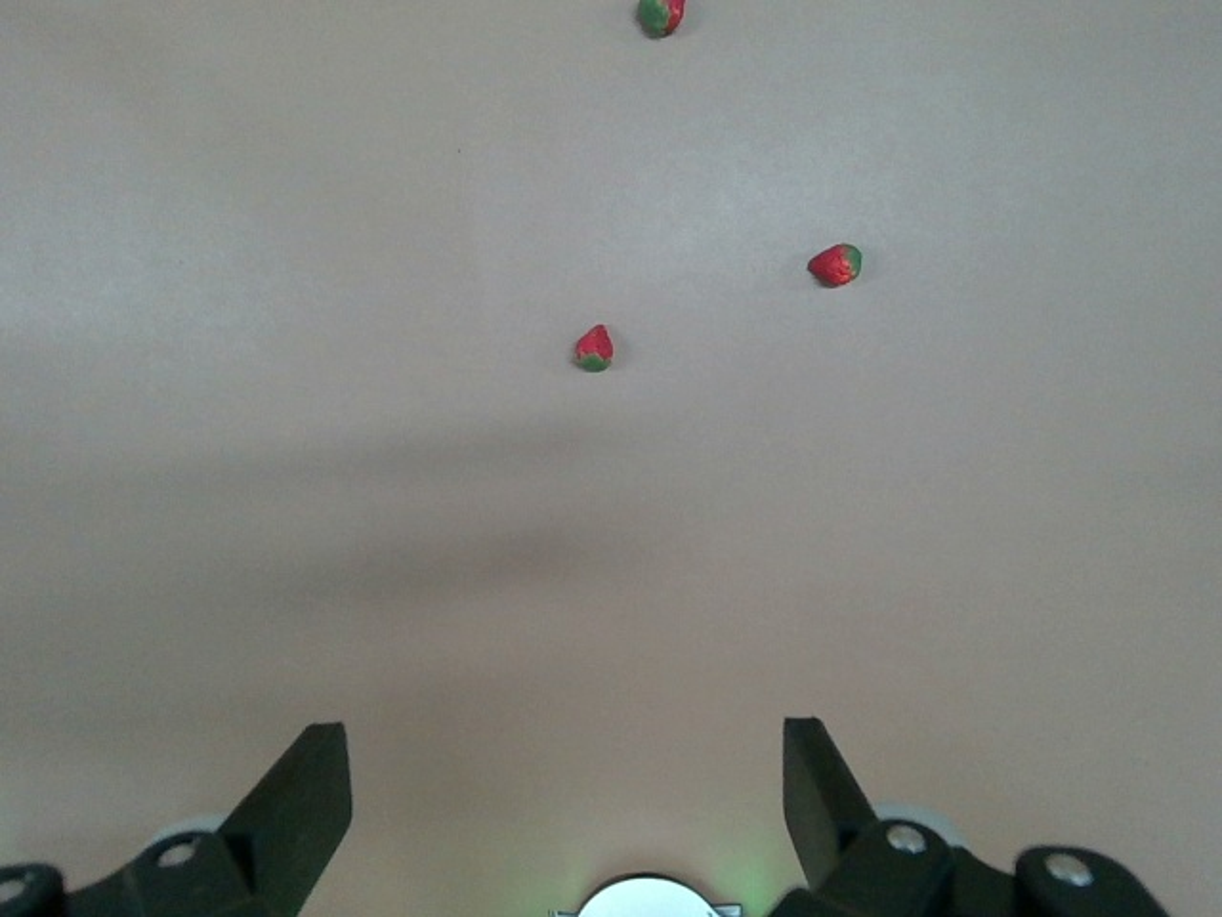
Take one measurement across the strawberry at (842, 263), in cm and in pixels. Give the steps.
True size: about 3.5 cm
Edges: (817, 276), (859, 255)
Size in the image = sqrt((859 - 817)^2 + (276 - 255)^2) = 47 px
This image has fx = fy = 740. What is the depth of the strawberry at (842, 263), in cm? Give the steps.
Depth = focal length * true size / size in the image = 740 * 3.5 / 47 = 55.1 cm
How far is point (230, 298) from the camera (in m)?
0.610
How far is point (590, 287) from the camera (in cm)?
59.9
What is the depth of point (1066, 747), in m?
0.671
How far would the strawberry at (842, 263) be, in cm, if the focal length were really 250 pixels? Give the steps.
Depth = focal length * true size / size in the image = 250 * 3.5 / 47 = 18.6 cm
